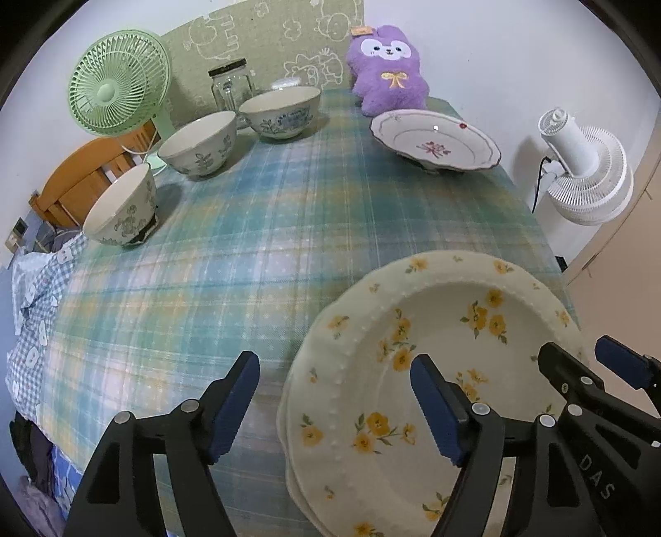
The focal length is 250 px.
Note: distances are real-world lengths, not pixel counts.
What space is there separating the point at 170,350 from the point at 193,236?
0.13m

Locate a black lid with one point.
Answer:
(227, 67)

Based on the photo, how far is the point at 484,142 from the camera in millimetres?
266

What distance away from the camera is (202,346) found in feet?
0.62

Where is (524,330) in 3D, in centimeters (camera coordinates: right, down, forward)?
(13.4, 3.0, 13.9)

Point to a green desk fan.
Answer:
(118, 87)

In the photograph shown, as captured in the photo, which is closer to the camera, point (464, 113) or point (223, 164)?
point (223, 164)

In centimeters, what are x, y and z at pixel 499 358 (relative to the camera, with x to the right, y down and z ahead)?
(11.8, 5.0, 14.7)

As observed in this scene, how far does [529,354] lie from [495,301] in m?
0.05

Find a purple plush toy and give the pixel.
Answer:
(386,70)

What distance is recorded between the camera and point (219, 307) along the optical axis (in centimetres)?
20.6

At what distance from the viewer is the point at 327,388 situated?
128mm

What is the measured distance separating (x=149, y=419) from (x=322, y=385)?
88mm

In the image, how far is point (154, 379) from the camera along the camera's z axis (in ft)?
0.58

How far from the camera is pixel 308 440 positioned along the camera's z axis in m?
0.11

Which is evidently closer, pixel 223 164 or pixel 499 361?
pixel 499 361

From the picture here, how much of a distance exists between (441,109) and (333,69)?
244mm

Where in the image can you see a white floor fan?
(587, 165)

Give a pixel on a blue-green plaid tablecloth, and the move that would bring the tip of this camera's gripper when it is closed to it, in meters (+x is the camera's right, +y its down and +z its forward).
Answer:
[289,231], offset (-0.042, -0.089, 0.110)

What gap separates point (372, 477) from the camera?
0.12 metres

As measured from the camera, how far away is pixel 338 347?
0.14 meters

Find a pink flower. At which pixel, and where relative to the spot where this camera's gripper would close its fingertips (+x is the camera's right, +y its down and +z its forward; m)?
[436, 148], offset (0.143, -0.227, 0.161)

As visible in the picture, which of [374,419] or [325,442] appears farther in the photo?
[374,419]
